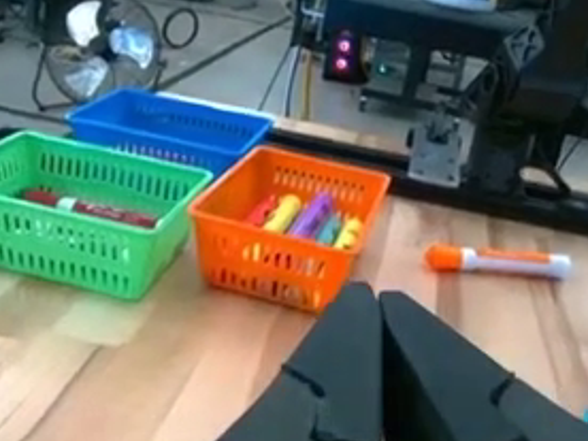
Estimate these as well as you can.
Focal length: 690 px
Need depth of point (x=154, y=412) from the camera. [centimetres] Approximately 35.1 cm.
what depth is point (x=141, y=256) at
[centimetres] Approximately 41.4 cm.
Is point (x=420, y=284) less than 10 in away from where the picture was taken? No.
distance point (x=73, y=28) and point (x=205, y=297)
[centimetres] Approximately 305.5 cm.
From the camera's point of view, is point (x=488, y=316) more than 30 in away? No.
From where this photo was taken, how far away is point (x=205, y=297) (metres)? Approximately 0.455 m.
